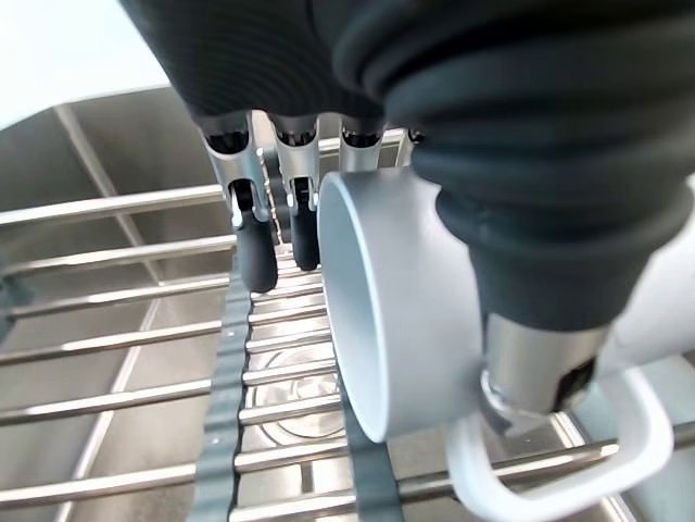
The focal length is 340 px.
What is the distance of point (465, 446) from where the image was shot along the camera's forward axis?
0.086 metres

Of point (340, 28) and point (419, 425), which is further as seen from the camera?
point (419, 425)

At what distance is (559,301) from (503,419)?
35mm

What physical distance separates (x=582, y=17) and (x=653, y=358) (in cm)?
8.8

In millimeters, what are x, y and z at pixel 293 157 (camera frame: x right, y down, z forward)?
(-26, -53, 145)

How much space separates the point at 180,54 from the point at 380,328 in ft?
0.212

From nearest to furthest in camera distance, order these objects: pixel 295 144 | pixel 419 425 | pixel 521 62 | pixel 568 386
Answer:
1. pixel 521 62
2. pixel 568 386
3. pixel 419 425
4. pixel 295 144

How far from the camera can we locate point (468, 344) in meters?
0.077

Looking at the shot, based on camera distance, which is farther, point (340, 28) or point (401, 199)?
point (401, 199)

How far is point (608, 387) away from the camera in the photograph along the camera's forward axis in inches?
3.86

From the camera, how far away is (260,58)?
0.208 ft

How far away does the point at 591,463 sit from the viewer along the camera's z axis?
116 mm

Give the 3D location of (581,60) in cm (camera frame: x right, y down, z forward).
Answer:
(2.7, -2.6, 3.9)

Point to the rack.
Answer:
[109,342]

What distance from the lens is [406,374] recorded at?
0.075 metres

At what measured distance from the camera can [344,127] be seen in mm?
126

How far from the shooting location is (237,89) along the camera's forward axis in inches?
2.80

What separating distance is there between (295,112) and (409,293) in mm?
49
